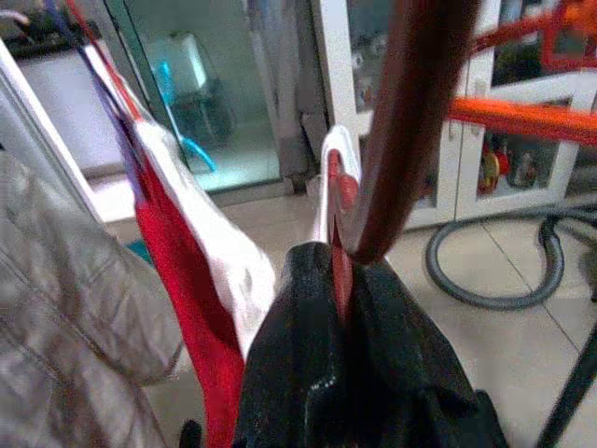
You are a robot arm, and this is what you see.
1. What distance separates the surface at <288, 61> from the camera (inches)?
About 44.1 inches.
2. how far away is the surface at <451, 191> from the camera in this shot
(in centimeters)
Approximately 111.5 centimeters.
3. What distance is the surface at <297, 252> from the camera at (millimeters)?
Its depth is about 82 millimeters.
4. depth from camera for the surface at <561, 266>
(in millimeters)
995 millimeters or so.
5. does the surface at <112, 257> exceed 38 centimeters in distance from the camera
yes
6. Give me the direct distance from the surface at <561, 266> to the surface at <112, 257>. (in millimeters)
roughly 1067 millimeters
